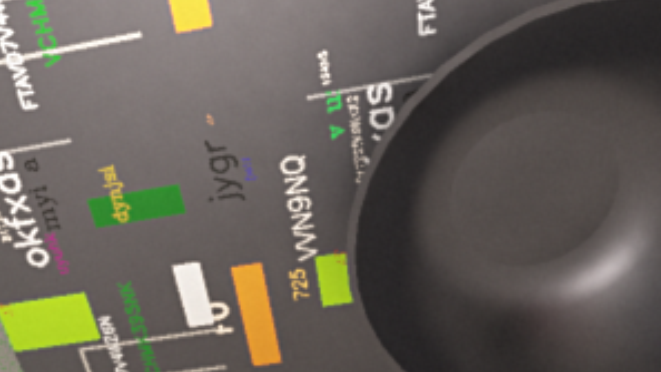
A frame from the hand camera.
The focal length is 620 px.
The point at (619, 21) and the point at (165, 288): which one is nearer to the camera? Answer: The point at (619, 21).
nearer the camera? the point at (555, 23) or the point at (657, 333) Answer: The point at (555, 23).
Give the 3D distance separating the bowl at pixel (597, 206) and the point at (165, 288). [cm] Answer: 18.3 centimeters.
